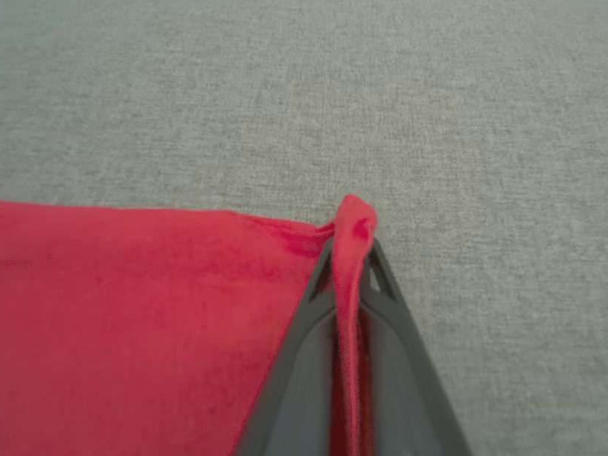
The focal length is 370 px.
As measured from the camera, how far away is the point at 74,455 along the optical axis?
0.080 m

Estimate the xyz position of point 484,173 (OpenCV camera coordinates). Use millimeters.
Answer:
(60, -18, 117)

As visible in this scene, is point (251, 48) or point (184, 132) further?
point (251, 48)

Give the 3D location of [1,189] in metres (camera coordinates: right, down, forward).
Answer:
(-0.094, -0.012, 0.120)

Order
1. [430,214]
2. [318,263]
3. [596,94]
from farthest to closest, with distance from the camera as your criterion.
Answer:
[596,94] > [430,214] > [318,263]

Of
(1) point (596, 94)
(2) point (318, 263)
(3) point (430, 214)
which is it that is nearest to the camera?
(2) point (318, 263)

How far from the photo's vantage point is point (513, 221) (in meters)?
0.108

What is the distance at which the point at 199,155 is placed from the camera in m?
0.124

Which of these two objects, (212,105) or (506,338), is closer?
(506,338)

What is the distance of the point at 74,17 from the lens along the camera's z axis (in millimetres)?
173

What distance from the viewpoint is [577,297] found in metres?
0.095

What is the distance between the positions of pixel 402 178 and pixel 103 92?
0.115 meters

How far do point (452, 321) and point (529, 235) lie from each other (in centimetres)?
3.9

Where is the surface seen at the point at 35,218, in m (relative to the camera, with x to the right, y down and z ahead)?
(-0.076, -0.003, 0.110)

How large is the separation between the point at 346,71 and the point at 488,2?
100mm

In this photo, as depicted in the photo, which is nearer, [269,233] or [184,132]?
[269,233]

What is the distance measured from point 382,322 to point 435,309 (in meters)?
0.031

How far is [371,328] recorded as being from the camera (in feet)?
0.237

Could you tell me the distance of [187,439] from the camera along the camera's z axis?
0.266ft

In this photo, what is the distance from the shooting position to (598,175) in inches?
4.55

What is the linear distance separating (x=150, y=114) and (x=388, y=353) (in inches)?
4.59

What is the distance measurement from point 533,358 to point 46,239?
0.436ft

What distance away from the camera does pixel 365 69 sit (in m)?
0.146
